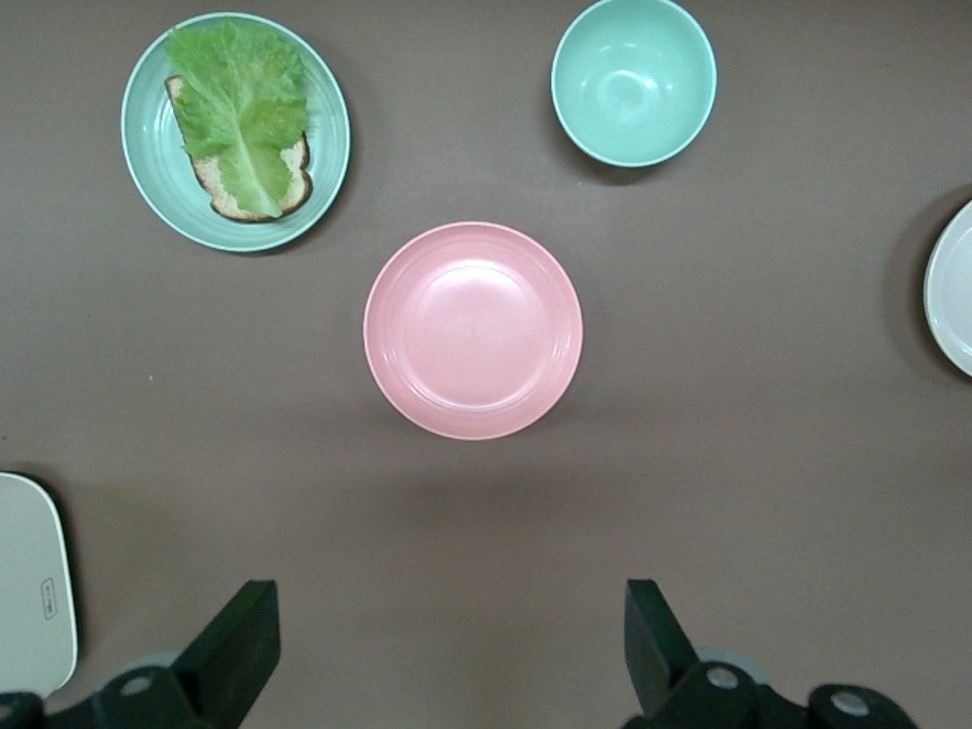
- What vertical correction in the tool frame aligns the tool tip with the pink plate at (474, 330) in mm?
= 66 up
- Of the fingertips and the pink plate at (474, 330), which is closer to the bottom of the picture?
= the fingertips
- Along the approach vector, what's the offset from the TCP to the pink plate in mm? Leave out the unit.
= 398
